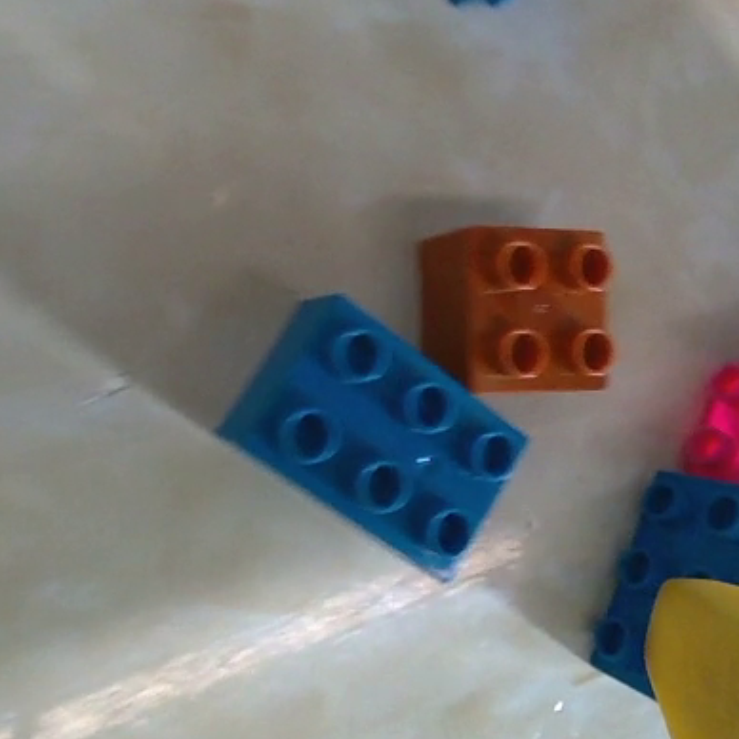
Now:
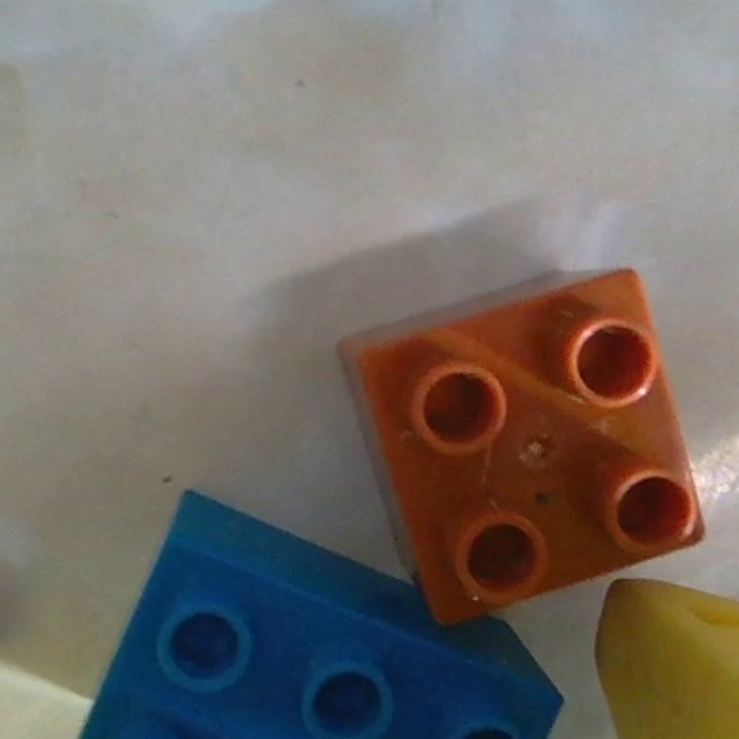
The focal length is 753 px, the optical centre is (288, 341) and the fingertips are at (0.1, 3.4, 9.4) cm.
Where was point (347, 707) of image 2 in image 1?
[426, 413]
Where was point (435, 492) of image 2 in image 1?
[488, 314]
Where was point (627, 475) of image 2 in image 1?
[590, 326]
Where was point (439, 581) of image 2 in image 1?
[480, 364]
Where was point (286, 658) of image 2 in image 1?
[399, 376]
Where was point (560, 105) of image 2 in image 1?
[540, 127]
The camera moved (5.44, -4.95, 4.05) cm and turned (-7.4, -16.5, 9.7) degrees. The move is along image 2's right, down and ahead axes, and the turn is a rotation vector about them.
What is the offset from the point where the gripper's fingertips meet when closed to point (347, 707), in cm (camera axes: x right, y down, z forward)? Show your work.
Same point in image 1: (426, 413)
Lens distortion: small
Corrected for the turn = (426, 413) rotated by (7.4, 16.5, -9.7) degrees = (671, 271)
Parallax in y = 271 - 707 = -436 px
Pixels from centre = 271 - 341 = -70 px
Depth = (focal length * move down - pixels from centre * move ahead) / parallax = (753 * (-4.95) - (-70) * 4.05) / (-436) = (-3727.35 - (-283.5)) / (-436) = -3443.85 / (-436) = 7.9 cm
Right of the camera = (x - centre x) * depth / focal length = (347 - 288) * 7.9 / 753 = 0.6 cm
Down from the camera = (y - centre y) * depth / focal length = (707 - 341) * 7.9 / 753 = 3.8 cm
Offset = (right, down, depth) - fingertips = (0.6, 3.8, 7.9) - (0.1, 3.4, 9.4) = (0.5, 0.4, -1.5) cm
Between the fingers? yes
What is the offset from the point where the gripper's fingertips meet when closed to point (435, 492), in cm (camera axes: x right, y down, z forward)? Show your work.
Same point in image 1: (488, 314)
Lens distortion: small
Corrected for the turn = (488, 314) rotated by (7.4, 16.5, -9.7) degrees = (734, 146)
Parallax in y = 146 - 492 = -346 px
Pixels from centre = 146 - 341 = -195 px
Depth = (focal length * move down - pixels from centre * move ahead) / parallax = (753 * (-4.95) - (-195) * 4.05) / (-346) = (-3727.35 - (-789.75)) / (-346) = -2937.6 / (-346) = 8.5 cm
Right of the camera = (x - centre x) * depth / focal length = (435 - 288) * 8.5 / 753 = 1.7 cm
Down from the camera = (y - centre y) * depth / focal length = (492 - 341) * 8.5 / 753 = 1.7 cm
Offset = (right, down, depth) - fingertips = (1.7, 1.7, 8.5) - (0.1, 3.4, 9.4) = (1.6, -1.7, -0.9) cm
Between the fingers? no
